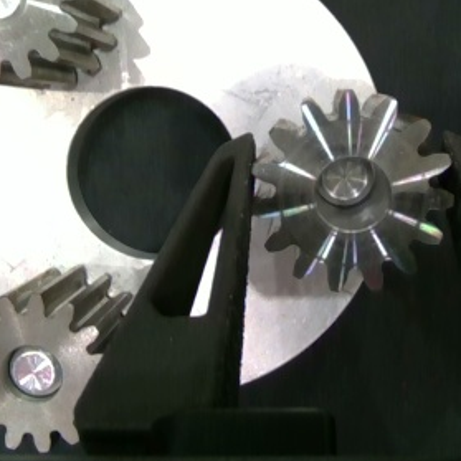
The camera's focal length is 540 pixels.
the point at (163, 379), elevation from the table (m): 0.097
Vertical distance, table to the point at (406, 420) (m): 0.000
